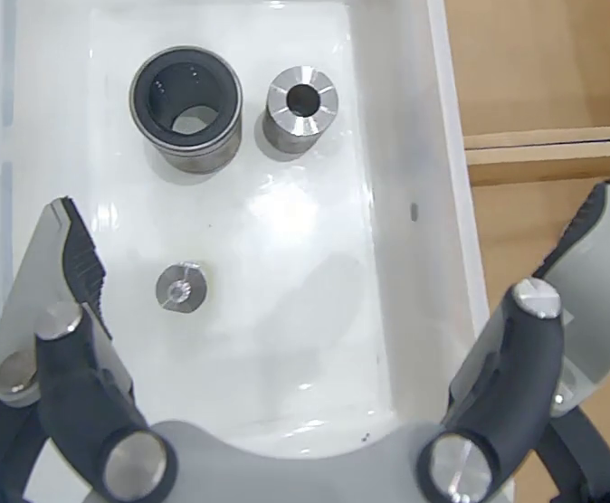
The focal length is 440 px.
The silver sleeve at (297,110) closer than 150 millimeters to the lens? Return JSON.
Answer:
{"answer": false}
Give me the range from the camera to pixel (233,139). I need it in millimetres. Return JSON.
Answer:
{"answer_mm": 222}
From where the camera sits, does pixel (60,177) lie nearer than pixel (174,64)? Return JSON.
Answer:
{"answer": false}
